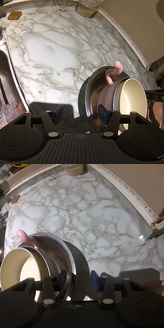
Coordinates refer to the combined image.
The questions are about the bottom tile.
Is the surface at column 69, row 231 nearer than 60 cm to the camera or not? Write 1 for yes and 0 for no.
1
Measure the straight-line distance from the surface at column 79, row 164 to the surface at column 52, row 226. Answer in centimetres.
about 30.3 cm
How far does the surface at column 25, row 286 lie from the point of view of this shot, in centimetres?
about 7.5 cm
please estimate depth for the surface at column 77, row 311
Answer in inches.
about 1.9 in
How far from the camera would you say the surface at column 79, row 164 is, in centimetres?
about 32.3 cm
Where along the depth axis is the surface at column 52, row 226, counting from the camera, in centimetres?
about 28.4 cm
